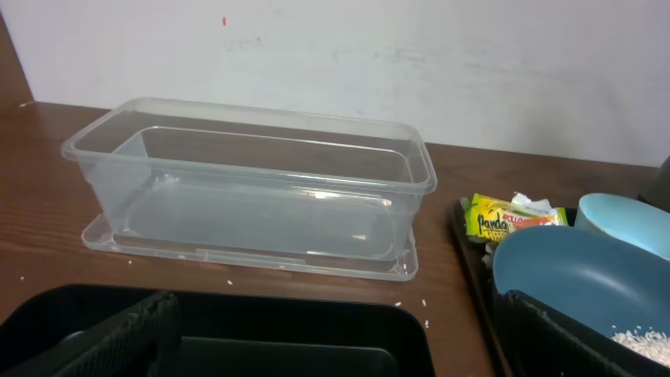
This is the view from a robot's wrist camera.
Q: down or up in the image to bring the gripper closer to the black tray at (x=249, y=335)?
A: down
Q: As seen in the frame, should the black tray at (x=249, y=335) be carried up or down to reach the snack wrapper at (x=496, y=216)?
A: up
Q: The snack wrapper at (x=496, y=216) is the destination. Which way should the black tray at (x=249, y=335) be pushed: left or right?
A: right
